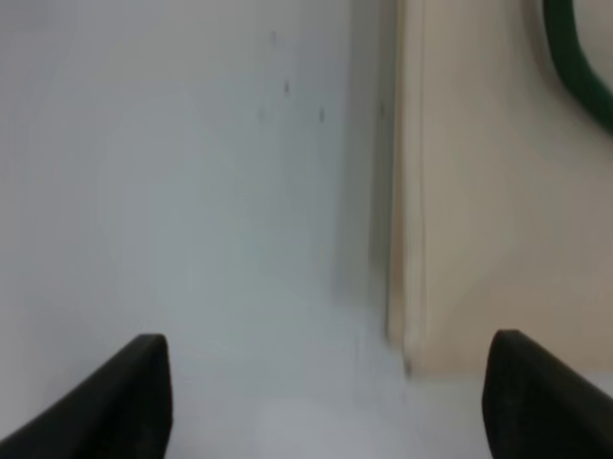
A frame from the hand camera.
Let me know the depth of the spot at pixel (226, 229). No need to be exact. Tell me briefly.
33 cm.

How distant is the spot at pixel (376, 338) from the spot at pixel (313, 404)? No need to be exact. Tell me briefly.
Around 5 cm.

Estimate the distance from the camera to the spot at pixel (75, 175). No need to be exact. Tell me briefly.
Around 32 cm.

How far do you reckon the spot at pixel (16, 91) is from the spot at pixel (226, 229)? No need to be exact. Tell me briefly.
It comes to 14 cm.

i need the depth for the spot at pixel (585, 140)
No need to be exact. Tell me briefly.
Somewhere near 32 cm.

what depth is the spot at pixel (313, 404) at
No need to be exact. Tell me briefly.
34 cm from the camera.

Give the depth of the spot at pixel (376, 338) relative to the camera. No need to be exact. Tell me briefly.
Maybe 34 cm.

